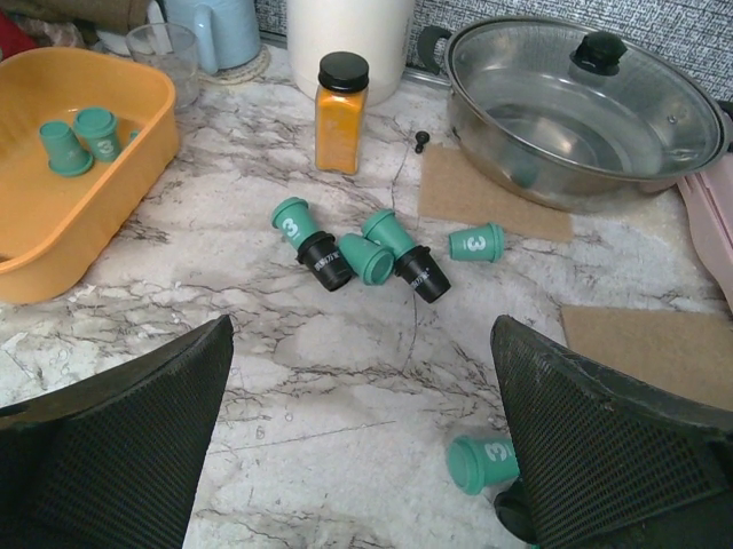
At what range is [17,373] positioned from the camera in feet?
1.03

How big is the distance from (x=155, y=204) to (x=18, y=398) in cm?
18.9

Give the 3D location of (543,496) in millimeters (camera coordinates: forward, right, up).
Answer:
(107, 42, -53)

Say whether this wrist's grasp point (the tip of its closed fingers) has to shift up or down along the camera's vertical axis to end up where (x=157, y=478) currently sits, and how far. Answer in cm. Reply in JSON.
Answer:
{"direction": "down", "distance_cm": 2.5}

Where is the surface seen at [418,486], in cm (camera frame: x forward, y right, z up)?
(30.1, 3.3, -14.1)

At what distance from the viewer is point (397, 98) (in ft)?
1.73

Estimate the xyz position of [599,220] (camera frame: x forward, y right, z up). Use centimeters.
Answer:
(44.9, 23.2, 5.7)

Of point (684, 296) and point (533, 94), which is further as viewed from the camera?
point (533, 94)

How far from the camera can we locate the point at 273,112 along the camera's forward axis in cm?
49.4

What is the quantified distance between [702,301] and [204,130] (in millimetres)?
513

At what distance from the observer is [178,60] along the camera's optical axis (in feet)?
1.41

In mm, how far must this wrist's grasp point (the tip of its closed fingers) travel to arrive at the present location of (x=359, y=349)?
206

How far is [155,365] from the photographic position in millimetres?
99

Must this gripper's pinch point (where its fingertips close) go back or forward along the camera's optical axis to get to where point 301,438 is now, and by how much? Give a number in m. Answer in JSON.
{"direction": "forward", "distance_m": 0.162}

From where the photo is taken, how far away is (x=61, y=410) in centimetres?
7.4

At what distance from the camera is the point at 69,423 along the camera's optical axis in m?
0.07

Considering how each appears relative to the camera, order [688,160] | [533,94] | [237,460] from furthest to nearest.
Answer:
1. [533,94]
2. [688,160]
3. [237,460]

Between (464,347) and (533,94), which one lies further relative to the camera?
(533,94)

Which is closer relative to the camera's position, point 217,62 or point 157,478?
point 157,478

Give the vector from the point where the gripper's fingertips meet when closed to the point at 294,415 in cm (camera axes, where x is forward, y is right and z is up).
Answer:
(17.0, -4.7, -8.1)

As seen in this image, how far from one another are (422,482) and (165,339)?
0.21 meters

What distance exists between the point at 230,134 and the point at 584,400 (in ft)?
1.51

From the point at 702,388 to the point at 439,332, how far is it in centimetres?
21.2

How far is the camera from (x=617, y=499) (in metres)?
0.08

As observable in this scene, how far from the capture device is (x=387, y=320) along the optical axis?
0.37 m

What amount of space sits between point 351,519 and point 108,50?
22.49 inches

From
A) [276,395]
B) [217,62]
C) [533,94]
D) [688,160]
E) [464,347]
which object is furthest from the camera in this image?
[533,94]
